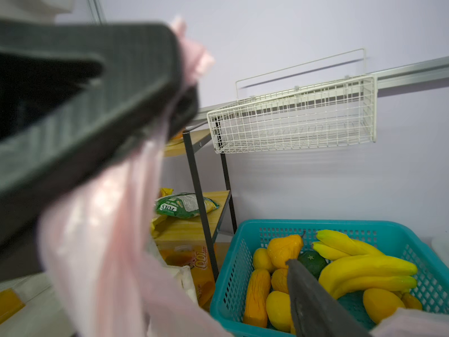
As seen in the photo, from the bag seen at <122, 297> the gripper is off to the right.
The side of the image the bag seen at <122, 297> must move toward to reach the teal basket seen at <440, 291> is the right.
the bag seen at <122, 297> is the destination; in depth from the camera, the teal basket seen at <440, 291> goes closer
